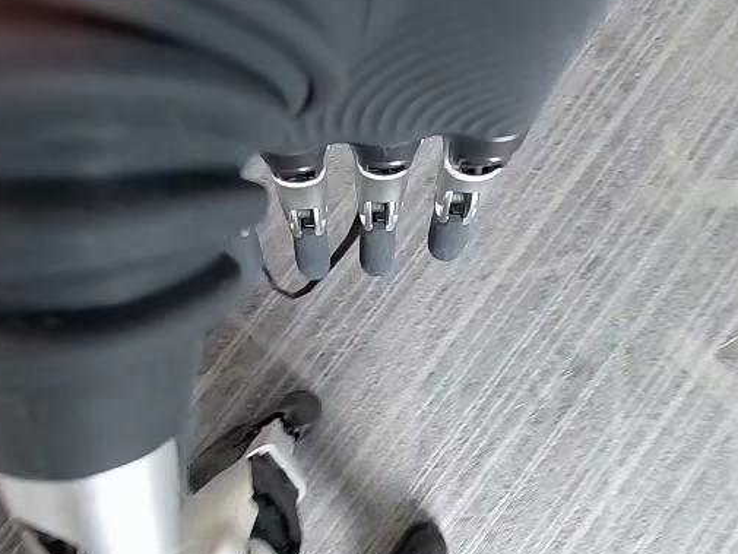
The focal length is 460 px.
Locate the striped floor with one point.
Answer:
(645, 322)

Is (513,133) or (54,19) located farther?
(513,133)

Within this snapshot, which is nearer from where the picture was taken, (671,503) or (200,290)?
(200,290)

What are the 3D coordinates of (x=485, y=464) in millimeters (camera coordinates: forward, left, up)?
(613, -157, -252)

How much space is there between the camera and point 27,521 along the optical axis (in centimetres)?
10.0

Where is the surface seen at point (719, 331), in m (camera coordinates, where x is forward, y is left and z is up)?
(0.681, -0.484, -0.078)

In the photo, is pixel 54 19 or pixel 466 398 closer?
pixel 54 19

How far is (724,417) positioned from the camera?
2.216 feet

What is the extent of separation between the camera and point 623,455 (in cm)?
64.6

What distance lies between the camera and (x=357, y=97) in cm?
6.7

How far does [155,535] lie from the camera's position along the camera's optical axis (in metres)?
0.12

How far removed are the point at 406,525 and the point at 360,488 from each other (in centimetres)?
8.1

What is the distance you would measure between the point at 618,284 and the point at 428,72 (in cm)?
67.7

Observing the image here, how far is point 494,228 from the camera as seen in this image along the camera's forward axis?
633 mm

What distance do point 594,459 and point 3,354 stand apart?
0.73 metres

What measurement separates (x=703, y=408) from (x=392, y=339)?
0.45m

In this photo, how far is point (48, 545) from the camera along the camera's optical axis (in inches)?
4.30

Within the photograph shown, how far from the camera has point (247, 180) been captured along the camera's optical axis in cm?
6.3
